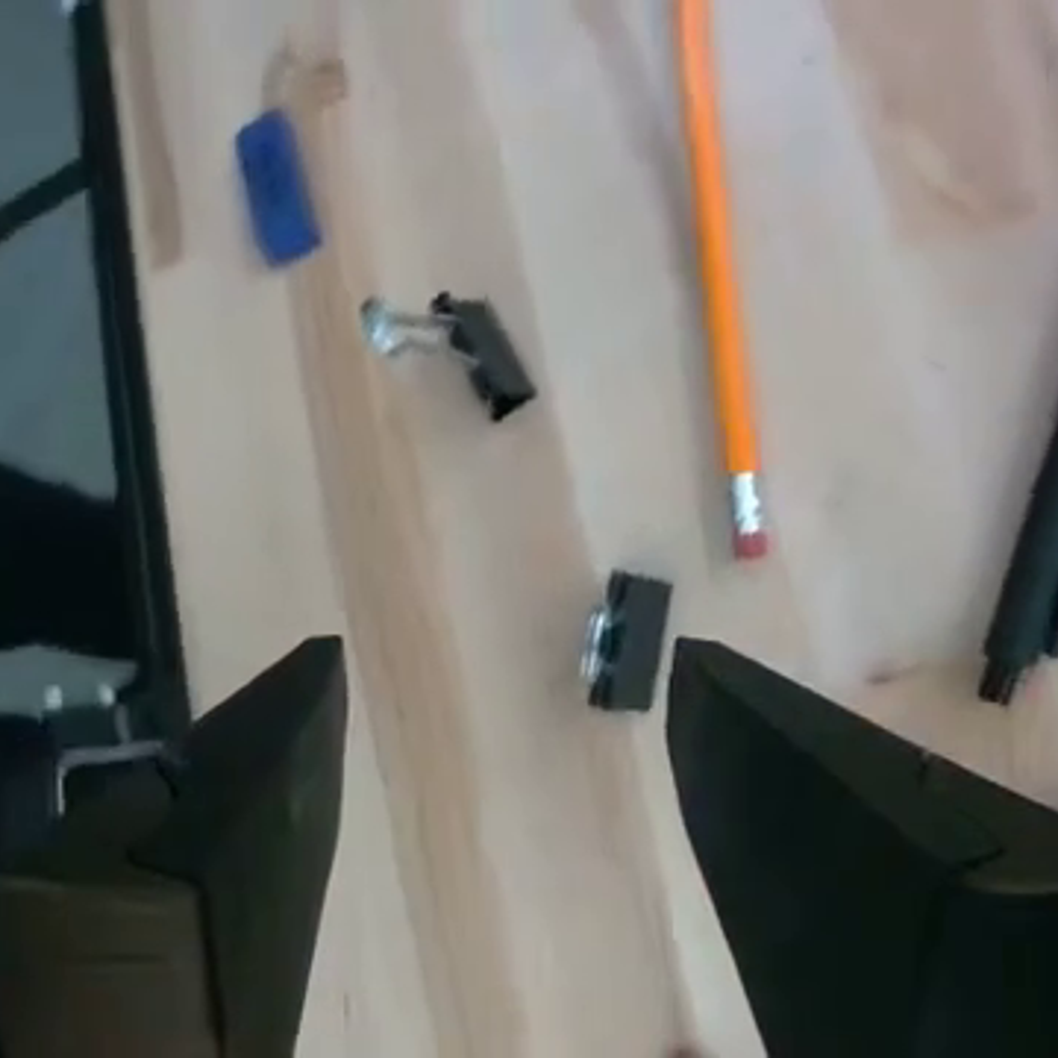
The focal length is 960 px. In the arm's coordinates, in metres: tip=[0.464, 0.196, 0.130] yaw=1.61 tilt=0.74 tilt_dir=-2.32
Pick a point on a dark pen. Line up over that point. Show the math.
Dark pen: at (1041, 586)
Spot straight below the gripper: (790, 672)
Offset right in the image ≈ 0.050 m
Offset up in the image ≈ 0.017 m
Image right, in the arm's axes = (cos(yaw), sin(yaw)) = (cos(1.61), sin(1.61)) = (-0.039, 0.999)
Image up, in the arm's axes = (-sin(yaw), cos(yaw)) = (-0.999, -0.039)
Move = offset right × image right + offset up × image up = 0.050 × (-0.039, 0.999) + 0.017 × (-0.999, -0.039) = (-0.019, 0.049) m
Target = tip + move = (0.464, 0.196) + (-0.019, 0.049) = (0.445, 0.245) m
Length of the move = √((-0.019)² + 0.049²) = 0.053 m
Lined up to begin with (within 0.02 m)? 0.053 ≥ 0.02, so no
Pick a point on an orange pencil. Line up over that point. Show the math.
Orange pencil: at (695, 42)
Spot straight below the gripper: (790, 672)
Offset right in the image ≈ -0.016 m
Offset up in the image ≈ 0.160 m
Image right, in the arm's axes = (cos(yaw), sin(yaw)) = (cos(1.61), sin(1.61)) = (-0.039, 0.999)
Image up, in the arm's axes = (-sin(yaw), cos(yaw)) = (-0.999, -0.039)
Move = offset right × image right + offset up × image up = -0.016 × (-0.039, 0.999) + 0.160 × (-0.999, -0.039) = (-0.159, -0.022) m
Target = tip + move = (0.464, 0.196) + (-0.159, -0.022) = (0.305, 0.174) m
Length of the move = √((-0.159)² + (-0.022)²) = 0.161 m
Lined up to begin with (within 0.02 m)? 0.161 ≥ 0.02, so no
